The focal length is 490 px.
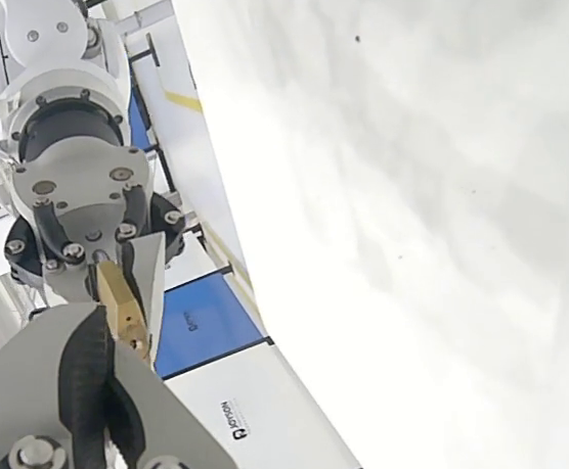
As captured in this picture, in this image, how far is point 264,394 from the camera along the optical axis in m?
3.390

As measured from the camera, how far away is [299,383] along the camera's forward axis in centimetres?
345.7

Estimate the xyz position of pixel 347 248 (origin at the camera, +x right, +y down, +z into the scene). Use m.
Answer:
(0.045, 0.011, 0.399)

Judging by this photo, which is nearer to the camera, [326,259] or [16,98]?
[16,98]

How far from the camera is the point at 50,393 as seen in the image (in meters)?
0.089

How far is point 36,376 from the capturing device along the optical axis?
0.303 ft

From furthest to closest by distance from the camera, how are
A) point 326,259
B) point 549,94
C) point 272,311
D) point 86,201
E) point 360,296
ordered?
point 272,311, point 326,259, point 360,296, point 86,201, point 549,94

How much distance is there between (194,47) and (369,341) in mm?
405

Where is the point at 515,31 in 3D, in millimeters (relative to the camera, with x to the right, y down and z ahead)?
(72, -64, 202)

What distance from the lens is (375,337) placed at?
1.334ft

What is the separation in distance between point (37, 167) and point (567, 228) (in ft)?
0.712

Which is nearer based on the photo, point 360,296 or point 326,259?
point 360,296

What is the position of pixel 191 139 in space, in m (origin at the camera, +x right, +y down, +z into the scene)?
(-0.791, -0.836, 4.503)

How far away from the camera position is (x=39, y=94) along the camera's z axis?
273mm

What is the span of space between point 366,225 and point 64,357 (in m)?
0.277

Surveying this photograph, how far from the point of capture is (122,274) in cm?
18.3

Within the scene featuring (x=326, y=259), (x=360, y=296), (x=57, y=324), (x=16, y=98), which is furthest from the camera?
(x=326, y=259)

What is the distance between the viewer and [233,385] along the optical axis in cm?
350.4

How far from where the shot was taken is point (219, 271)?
16.651ft

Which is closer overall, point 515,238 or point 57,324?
point 57,324

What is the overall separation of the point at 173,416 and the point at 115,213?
0.139 metres

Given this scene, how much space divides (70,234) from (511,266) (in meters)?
0.187

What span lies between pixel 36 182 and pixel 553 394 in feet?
0.806
